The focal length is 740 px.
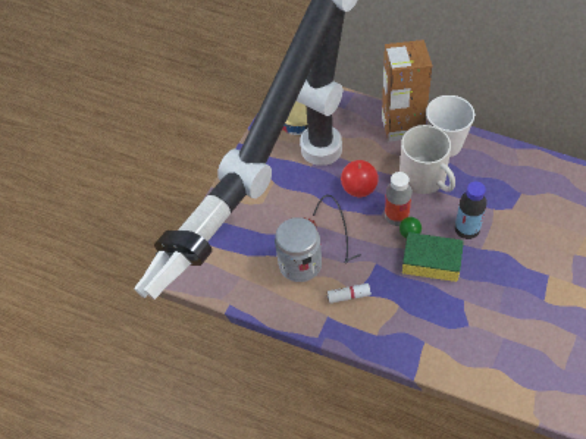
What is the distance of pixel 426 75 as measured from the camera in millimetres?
1282

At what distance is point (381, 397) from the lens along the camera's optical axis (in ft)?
6.235

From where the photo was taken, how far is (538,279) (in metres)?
1.223

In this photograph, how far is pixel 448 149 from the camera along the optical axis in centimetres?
129.9

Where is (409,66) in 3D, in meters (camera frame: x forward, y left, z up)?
(1.265, -0.199, 0.261)

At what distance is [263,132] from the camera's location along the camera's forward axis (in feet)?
3.895

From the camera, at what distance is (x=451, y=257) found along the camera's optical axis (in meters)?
1.217

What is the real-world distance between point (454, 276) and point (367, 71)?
29.59 inches

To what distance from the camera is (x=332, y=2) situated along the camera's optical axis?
3.778 ft

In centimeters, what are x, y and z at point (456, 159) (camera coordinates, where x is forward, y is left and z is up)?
(138.2, -30.8, 11.5)

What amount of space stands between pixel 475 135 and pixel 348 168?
0.280 meters

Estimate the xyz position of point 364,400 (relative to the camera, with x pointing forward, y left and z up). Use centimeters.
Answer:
(190.0, -18.7, -47.0)

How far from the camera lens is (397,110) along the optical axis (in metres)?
1.347

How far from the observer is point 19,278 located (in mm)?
2192
